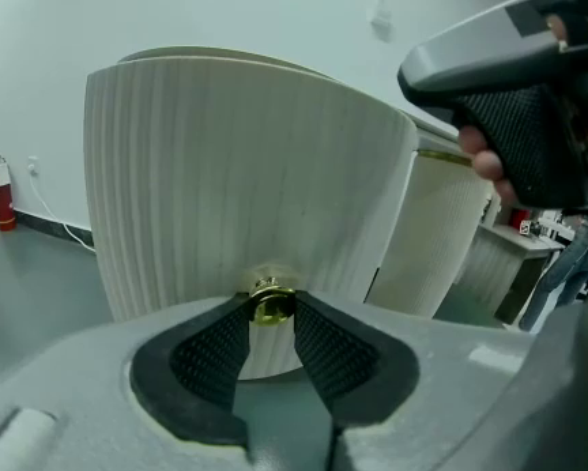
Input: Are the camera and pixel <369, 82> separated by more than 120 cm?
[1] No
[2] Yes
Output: 1
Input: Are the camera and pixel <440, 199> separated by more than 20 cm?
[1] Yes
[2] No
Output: 1
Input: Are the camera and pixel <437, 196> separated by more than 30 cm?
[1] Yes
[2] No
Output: 1
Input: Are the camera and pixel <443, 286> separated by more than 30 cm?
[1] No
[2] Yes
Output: 2
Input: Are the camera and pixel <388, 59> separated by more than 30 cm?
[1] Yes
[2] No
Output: 1
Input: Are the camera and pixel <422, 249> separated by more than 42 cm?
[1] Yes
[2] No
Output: 1
